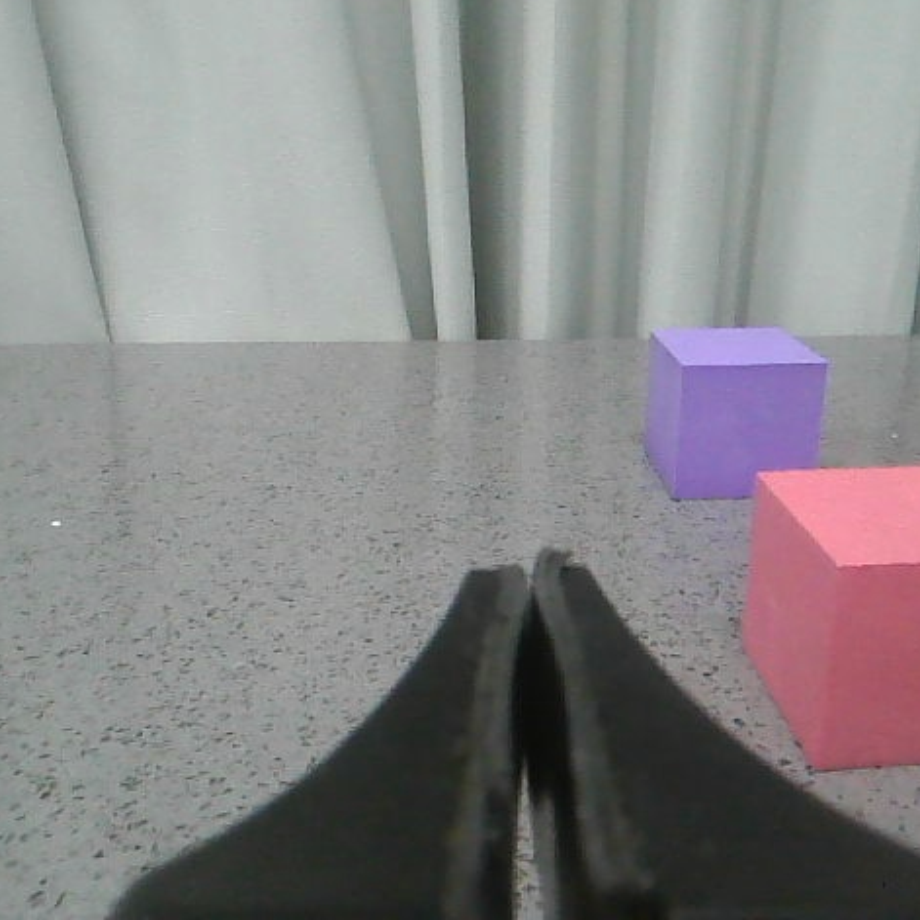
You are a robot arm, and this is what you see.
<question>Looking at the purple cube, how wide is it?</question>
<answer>78 mm.</answer>
